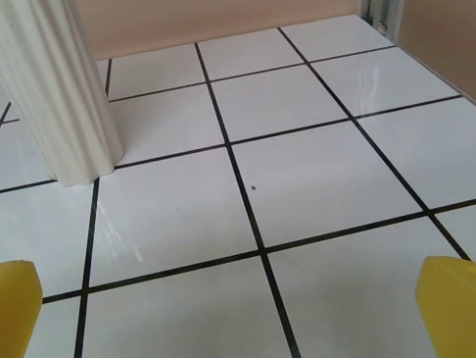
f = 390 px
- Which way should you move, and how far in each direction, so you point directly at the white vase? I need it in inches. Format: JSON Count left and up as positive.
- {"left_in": 4.2, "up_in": 0.9}
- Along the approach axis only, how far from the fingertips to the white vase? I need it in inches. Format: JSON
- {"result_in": 5.7}
